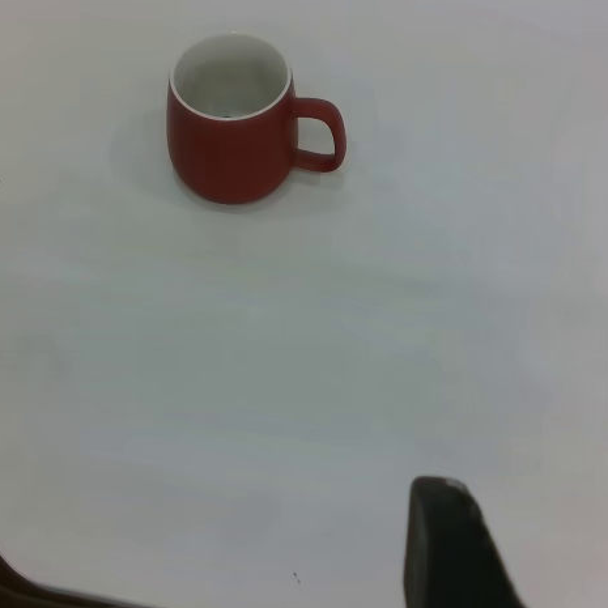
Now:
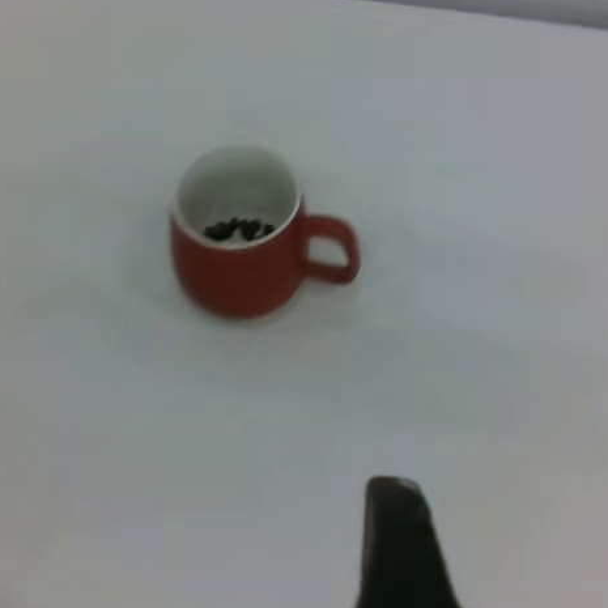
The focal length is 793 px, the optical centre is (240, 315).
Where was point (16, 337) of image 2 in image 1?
[20, 223]
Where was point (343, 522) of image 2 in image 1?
[332, 376]
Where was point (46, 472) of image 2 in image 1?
[52, 339]
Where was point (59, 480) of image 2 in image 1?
[65, 345]
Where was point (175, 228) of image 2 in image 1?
[172, 102]
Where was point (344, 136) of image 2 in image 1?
[328, 47]
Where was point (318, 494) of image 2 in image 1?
[308, 354]
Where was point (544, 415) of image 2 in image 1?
[517, 282]
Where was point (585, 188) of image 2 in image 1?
[553, 90]
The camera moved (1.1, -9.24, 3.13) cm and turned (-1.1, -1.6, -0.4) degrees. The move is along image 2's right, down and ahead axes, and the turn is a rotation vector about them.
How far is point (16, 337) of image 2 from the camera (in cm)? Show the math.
In image 1: (20, 223)
Lens distortion: small
With the camera's turn undone = (20, 223) rotated by (1.1, 1.6, 0.4) degrees = (44, 207)
Disparity in y = 207 - 337 = -130 px
Pixels from centre = 207 - 315 = -108 px
Depth = (focal length * move down - pixels from centre * move ahead) / disparity = (793 * (-9.24) - (-108) * 3.13) / (-130) = (-7327.32 - (-338.04)) / (-130) = -6989.28 / (-130) = 53.8 cm
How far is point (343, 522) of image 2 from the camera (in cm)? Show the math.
In image 1: (332, 376)
Lens distortion: small
With the camera's turn undone = (332, 376) rotated by (1.1, 1.6, 0.4) degrees = (354, 362)
Disparity in y = 362 - 522 = -160 px
Pixels from centre = 362 - 315 = 47 px
Depth = (focal length * move down - pixels from centre * move ahead) / disparity = (793 * (-9.24) - 47 * 3.13) / (-160) = (-7327.32 - 147.11) / (-160) = -7474.43 / (-160) = 46.7 cm
